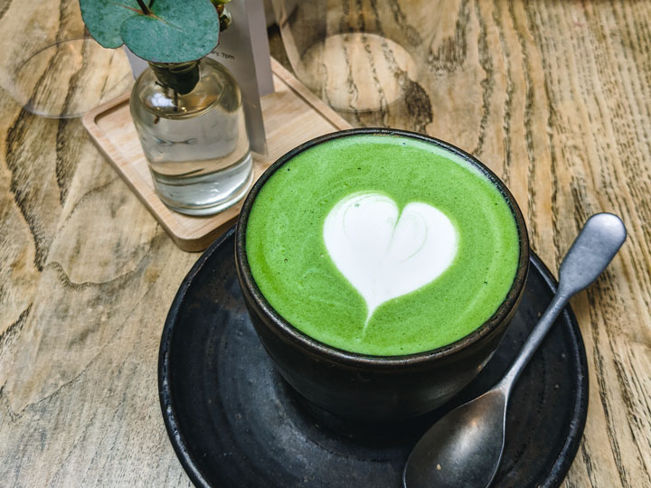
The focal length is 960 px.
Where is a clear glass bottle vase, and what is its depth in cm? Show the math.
Location: (193, 136)
Edges: (174, 65), (215, 211)
Size in pixels = √((215 − 174)² + (211 − 65)²) = 152 px
True size ≈ 6.4 cm
Depth = focal length × true size / size in pixels = 960 × 6.4 / 152 = 40.4 cm
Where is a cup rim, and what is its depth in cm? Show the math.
Location: (368, 358)
Edges: (235, 260), (525, 276)
Size in pixels = √((525 − 235)² + (276 − 260)²) = 290 px
True size ≈ 9.0 cm
Depth = focal length × true size / size in pixels = 960 × 9.0 / 290 = 29.8 cm
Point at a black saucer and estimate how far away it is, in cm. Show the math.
Location: (317, 443)
Edges: (158, 385), (585, 410)
Size in pixels = √((585 − 158)² + (410 − 385)²) = 428 px
True size ≈ 15.4 cm
Depth = focal length × true size / size in pixels = 960 × 15.4 / 428 = 34.5 cm
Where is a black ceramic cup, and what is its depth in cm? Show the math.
Location: (376, 372)
Edges: (251, 318), (495, 345)
Size in pixels = √((495 − 251)² + (345 − 318)²) = 245 px
True size ≈ 7.7 cm
Depth = focal length × true size / size in pixels = 960 × 7.7 / 245 = 30.2 cm
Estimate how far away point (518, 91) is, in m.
0.484
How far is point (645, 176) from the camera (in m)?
0.444
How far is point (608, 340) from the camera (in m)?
0.386
